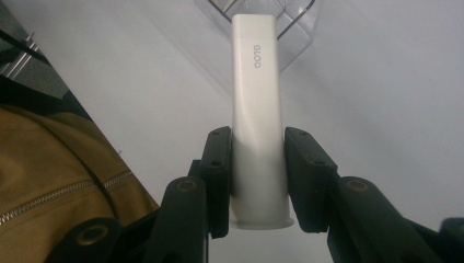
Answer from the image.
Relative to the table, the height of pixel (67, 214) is 44 mm.
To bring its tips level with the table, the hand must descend 131 mm.
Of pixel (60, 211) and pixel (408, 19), pixel (60, 211) is higher.
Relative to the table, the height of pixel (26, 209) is 65 mm.
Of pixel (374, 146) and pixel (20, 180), pixel (20, 180) is higher.
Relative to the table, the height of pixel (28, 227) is 69 mm.
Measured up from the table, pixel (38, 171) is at 40 mm.
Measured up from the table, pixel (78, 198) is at 32 mm.
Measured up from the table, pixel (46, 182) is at 43 mm.
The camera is 243 mm above the table.
